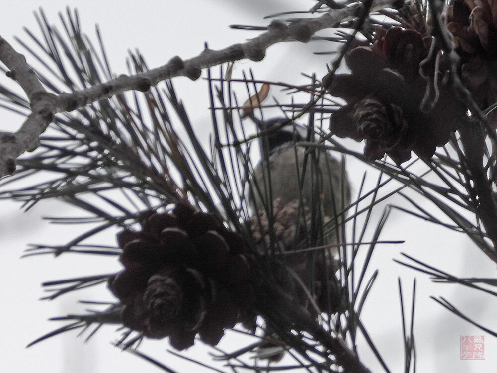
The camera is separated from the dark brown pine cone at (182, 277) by 0.334m.
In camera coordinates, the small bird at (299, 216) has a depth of 0.360m.
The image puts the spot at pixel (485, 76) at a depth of 0.308m.
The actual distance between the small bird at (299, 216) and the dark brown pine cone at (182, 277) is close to 0.054m.
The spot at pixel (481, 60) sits 0.311m from the camera.
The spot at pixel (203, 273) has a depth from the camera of 0.338m.
